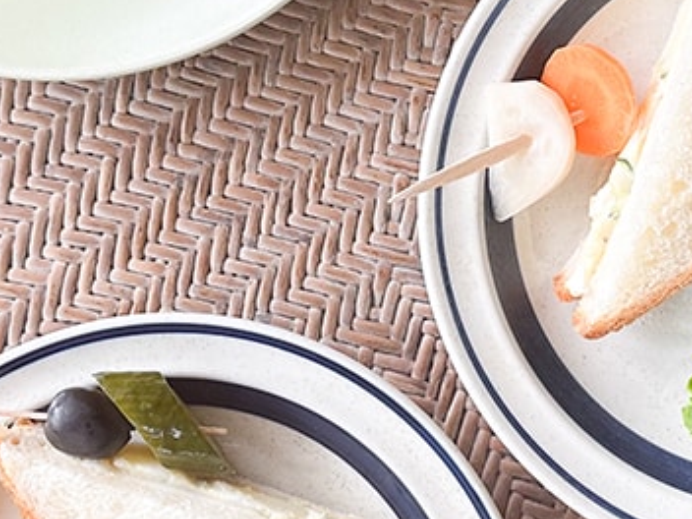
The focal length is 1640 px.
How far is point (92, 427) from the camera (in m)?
0.423
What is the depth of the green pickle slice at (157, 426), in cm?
42.5
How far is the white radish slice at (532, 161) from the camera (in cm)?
43.0
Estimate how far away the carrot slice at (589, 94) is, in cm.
43.5
